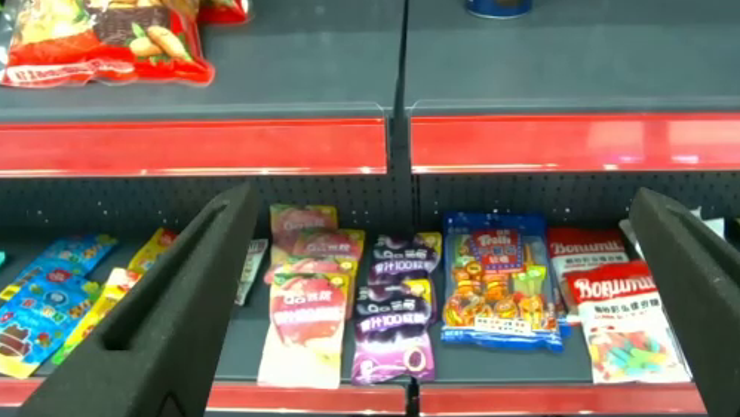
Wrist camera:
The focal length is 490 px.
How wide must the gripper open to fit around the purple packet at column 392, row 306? Around 9.5 centimeters.
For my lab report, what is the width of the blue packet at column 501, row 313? Around 14.7 centimeters.
